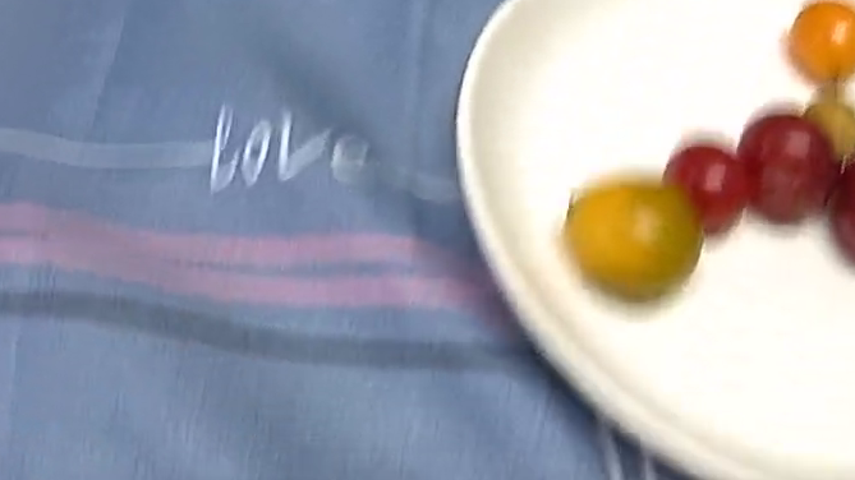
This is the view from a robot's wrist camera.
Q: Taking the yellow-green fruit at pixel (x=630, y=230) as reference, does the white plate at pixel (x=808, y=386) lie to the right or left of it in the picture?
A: right
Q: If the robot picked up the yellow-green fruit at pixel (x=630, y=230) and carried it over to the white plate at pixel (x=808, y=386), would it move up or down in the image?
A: down
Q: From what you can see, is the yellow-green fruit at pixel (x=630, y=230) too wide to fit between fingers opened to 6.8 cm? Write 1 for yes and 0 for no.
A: 0
